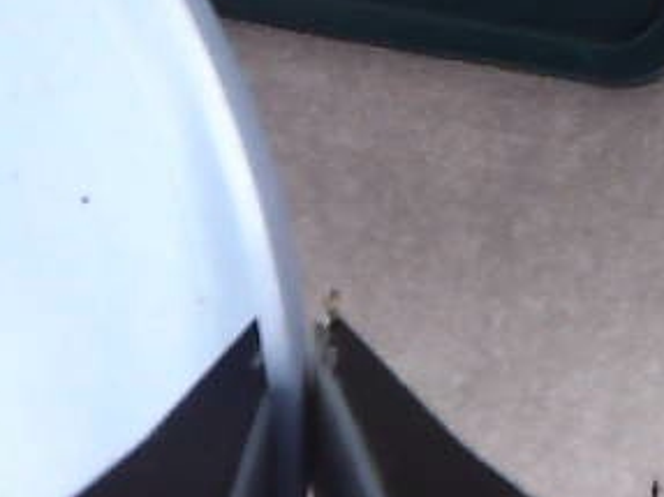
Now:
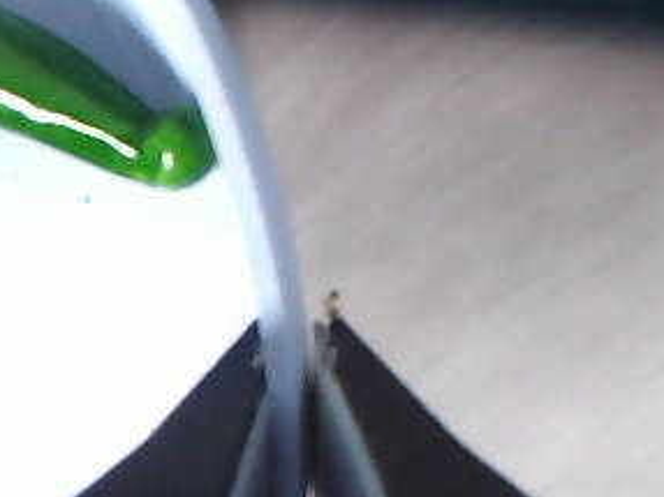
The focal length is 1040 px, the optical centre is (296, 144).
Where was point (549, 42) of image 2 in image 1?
[331, 45]
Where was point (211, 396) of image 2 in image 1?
on the gripper
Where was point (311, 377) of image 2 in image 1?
on the gripper
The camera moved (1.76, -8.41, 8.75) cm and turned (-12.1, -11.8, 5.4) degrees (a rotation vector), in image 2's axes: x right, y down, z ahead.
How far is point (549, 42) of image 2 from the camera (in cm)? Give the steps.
In image 1: (331, 45)
Lens distortion: small
Without the rotation = (331, 45) rotated by (12.1, 11.8, -5.4) degrees = (536, -205)
Disparity in y = -205 - 42 = -247 px
Pixels from centre = -205 - 144 = -349 px
Depth = (focal length * move down - pixels from centre * move ahead) / disparity = (1040 * (-8.41) - (-349) * 8.75) / (-247) = (-8746.4 - (-3053.75)) / (-247) = -5692.65 / (-247) = 23.0 cm
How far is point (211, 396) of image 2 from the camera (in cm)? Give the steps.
In image 1: it moves with the camera, so can't triangulate
Depth: about 10.6 cm
